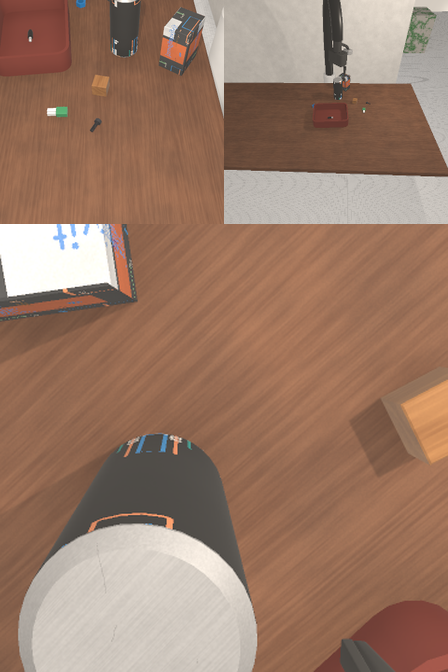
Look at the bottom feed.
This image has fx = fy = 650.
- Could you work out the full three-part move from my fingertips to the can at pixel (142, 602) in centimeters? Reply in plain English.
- 0.5cm right, 0.7cm up and 0.8cm forward to reach the can at pixel (142, 602).
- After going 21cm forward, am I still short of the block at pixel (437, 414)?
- no
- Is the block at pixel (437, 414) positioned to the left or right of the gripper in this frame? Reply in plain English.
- Easy: right.
